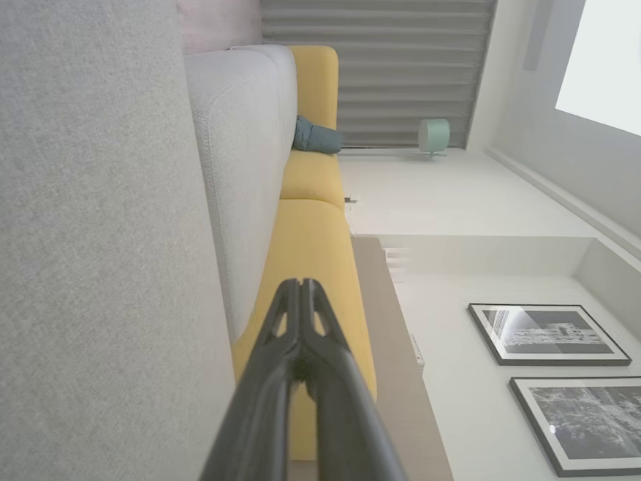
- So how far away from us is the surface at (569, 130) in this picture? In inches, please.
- I'd say 105.9 in.
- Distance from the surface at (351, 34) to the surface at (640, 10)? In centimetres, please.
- Around 203.0 cm, point to point.
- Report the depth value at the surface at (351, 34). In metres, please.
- Close to 3.278 m.
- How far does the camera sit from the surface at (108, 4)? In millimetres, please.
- The depth is 213 mm.
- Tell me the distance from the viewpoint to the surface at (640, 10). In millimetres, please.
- Its depth is about 2219 mm.
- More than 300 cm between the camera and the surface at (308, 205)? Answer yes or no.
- no
